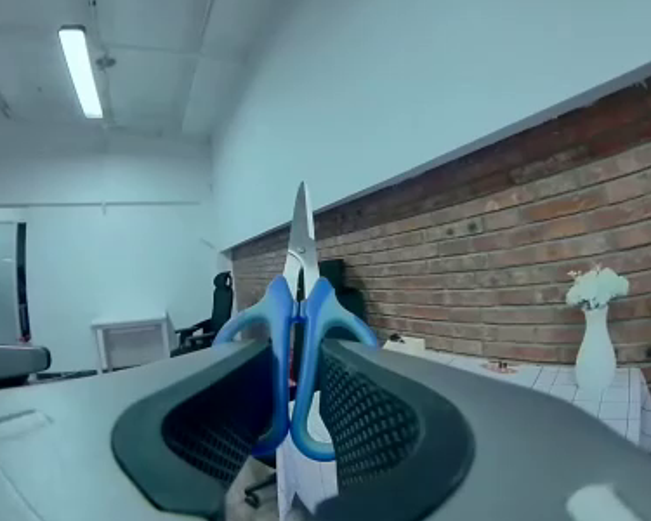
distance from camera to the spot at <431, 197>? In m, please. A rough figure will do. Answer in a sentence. In this image, the depth of the spot at <431, 197> is roughly 0.9 metres.
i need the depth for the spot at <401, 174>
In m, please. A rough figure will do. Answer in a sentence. The spot at <401, 174> appears at a camera distance of 0.9 metres.
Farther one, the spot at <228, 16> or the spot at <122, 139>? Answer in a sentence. Between the spot at <228, 16> and the spot at <122, 139>, the object deeper in the scene is the spot at <122, 139>.
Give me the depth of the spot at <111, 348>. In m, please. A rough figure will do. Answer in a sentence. From where the picture was taken, the spot at <111, 348> is about 2.5 metres away.
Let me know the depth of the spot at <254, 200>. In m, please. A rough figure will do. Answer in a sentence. Seen from the camera, the spot at <254, 200> lies at a depth of 2.0 metres.
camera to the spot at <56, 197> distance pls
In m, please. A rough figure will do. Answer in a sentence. The depth of the spot at <56, 197> is 2.2 metres.
